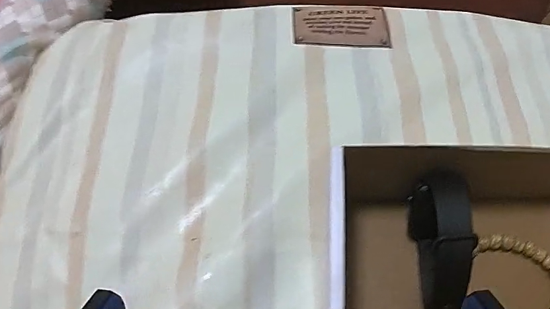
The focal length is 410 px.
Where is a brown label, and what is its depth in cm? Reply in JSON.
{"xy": [341, 26], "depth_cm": 29.8}
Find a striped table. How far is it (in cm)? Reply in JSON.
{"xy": [181, 189], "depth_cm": 25.2}
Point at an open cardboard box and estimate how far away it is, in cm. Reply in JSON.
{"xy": [335, 254], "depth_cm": 16.3}
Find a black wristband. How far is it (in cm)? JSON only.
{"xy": [442, 236], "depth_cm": 18.2}
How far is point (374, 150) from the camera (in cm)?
18.4
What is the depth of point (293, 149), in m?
0.259
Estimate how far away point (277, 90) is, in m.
0.278
